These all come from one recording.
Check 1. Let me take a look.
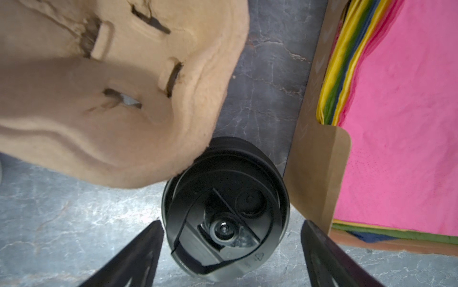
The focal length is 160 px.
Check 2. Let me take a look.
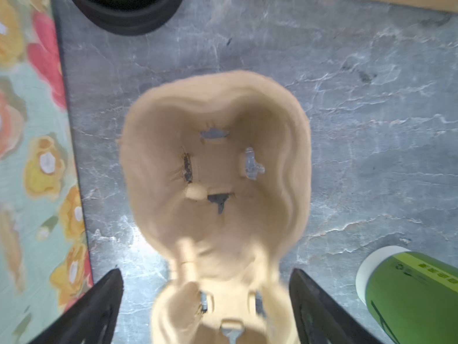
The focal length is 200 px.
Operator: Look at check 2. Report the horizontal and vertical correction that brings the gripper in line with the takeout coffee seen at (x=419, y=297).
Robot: Slide 14.4 cm to the right and 4.4 cm down.
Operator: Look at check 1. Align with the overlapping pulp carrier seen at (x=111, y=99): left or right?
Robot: I'd say left.
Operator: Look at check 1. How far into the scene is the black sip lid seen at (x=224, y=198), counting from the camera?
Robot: Its depth is about 9.8 cm.
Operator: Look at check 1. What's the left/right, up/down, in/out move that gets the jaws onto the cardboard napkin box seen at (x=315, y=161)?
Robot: The cardboard napkin box seen at (x=315, y=161) is 5.8 cm to the right, 2.5 cm up and 2.9 cm forward.
